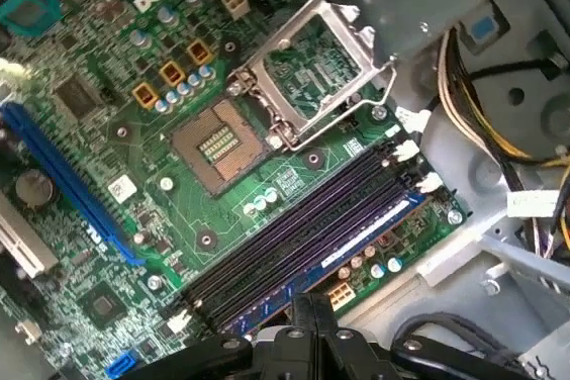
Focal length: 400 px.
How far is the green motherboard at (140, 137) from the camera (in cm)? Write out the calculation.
Actual size ≈ 16.0 cm
Opposite edges: (35, 37), (248, 240)
Size in pixels = √((248 - 35)² + (240 - 37)²) = 294 px
Depth = focal length · actual size / size in pixels = 400 · 16.0 / 294 = 21.8 cm
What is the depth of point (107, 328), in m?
0.231
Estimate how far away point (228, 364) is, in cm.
10.2
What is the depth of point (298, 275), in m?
0.217
